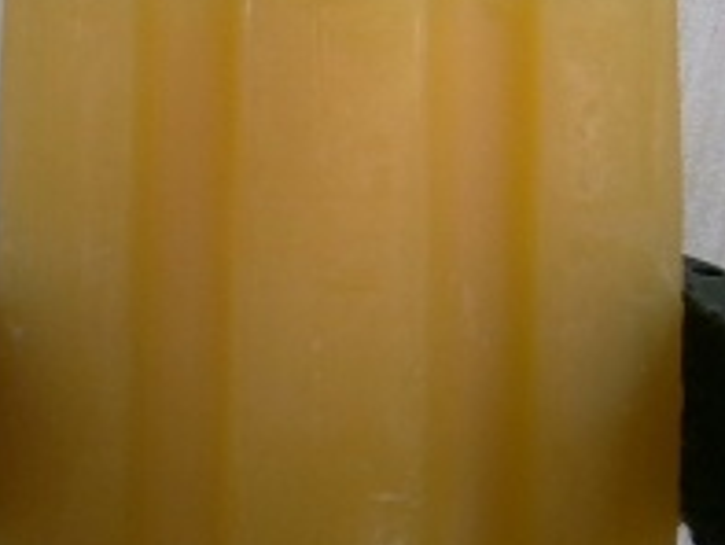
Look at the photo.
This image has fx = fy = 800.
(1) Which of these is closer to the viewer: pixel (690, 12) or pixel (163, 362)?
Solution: Pixel (163, 362)
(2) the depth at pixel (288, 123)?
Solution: 7.0 centimeters
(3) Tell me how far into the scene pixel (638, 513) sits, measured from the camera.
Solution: 7.7 centimeters
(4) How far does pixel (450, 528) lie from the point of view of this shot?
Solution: 7.4 centimeters
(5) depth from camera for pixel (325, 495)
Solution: 7.1 centimeters
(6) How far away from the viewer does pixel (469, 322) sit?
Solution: 7.4 centimeters
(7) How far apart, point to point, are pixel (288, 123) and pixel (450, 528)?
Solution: 3.9 centimeters
